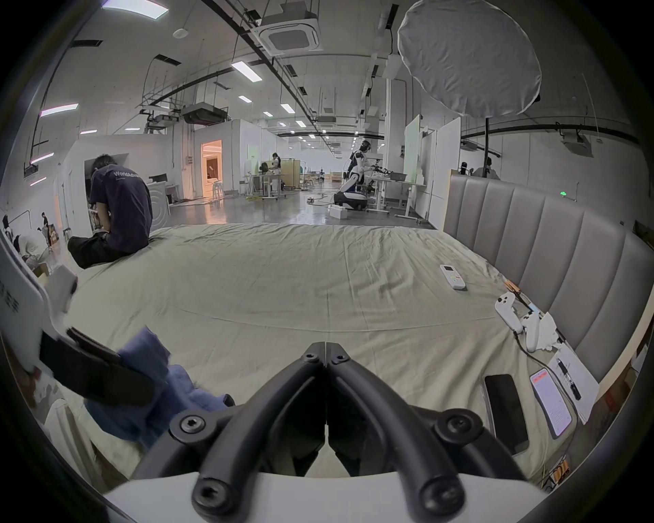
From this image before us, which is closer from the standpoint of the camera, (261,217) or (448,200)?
(448,200)

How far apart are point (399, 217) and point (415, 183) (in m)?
0.764

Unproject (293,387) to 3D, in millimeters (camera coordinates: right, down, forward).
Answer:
(-13, 50, 66)

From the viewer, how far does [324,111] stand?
5888 mm

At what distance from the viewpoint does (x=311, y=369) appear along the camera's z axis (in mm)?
79

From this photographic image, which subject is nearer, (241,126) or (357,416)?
(357,416)

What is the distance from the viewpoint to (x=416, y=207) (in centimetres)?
397.0

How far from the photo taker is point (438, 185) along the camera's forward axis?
272.2cm

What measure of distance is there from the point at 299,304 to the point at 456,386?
353 millimetres

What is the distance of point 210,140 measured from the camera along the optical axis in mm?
5408

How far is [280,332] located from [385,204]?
481.8cm

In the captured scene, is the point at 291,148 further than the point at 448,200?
Yes

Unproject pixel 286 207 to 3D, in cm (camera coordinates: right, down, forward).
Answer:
(-94.4, -125.2, 428.8)

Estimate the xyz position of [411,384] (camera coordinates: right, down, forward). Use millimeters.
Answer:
(132, 191, 244)

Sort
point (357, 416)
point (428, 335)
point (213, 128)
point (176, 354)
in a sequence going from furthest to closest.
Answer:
1. point (213, 128)
2. point (428, 335)
3. point (176, 354)
4. point (357, 416)

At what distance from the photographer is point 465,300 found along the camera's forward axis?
0.430m

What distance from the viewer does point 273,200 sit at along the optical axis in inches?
204.94

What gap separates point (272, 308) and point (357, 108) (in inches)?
312.90

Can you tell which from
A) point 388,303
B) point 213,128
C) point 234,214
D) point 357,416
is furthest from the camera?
point 213,128

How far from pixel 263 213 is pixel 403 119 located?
195.55 inches

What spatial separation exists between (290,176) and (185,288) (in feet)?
21.720

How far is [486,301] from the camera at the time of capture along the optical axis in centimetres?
42.0

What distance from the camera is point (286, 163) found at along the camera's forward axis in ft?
19.983
